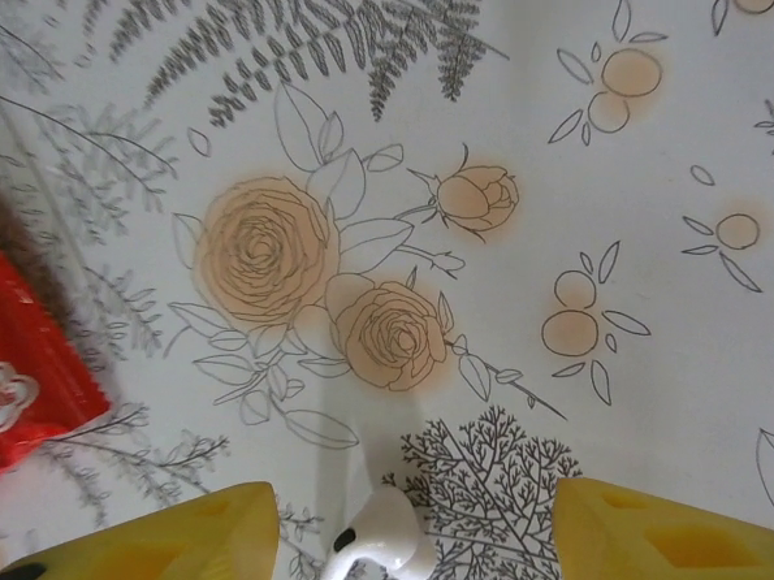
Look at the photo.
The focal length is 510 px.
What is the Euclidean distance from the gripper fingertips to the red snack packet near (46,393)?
10.5 cm

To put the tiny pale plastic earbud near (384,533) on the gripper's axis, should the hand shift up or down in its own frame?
down

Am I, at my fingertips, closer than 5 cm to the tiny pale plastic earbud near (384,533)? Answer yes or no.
yes

